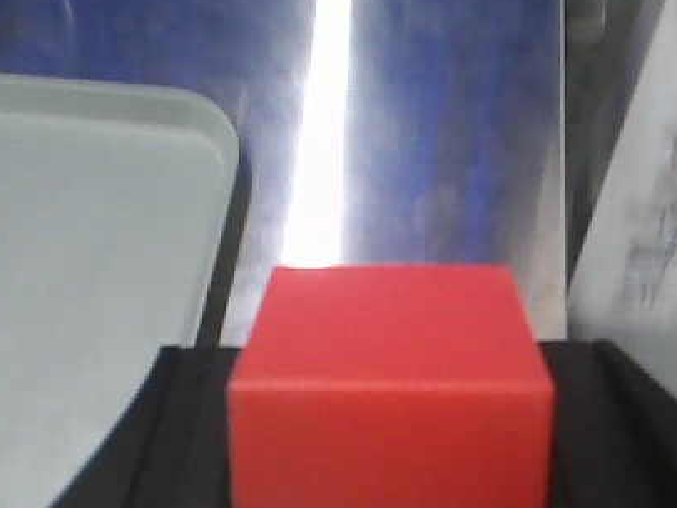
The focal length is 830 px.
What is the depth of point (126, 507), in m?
0.081
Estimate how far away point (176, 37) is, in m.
0.394
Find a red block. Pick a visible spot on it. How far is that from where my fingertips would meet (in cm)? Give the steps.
Where the fingertips would meet: pixel (384, 383), depth ≈ 12.0 cm
Red block: pixel (390, 388), depth ≈ 8.0 cm
Ahead = object depth − fingertip depth = 8.0 − 12.0 = -4.0 cm
Right of the fingertips ≈ 0.1 cm
Down from the fingertips ≈ -1.0 cm
Total distance = √(ahead² + right² + down²) = √((-4.0)² + 0.1² + (-1.0)²) = 4.1 cm
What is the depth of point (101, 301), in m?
0.315
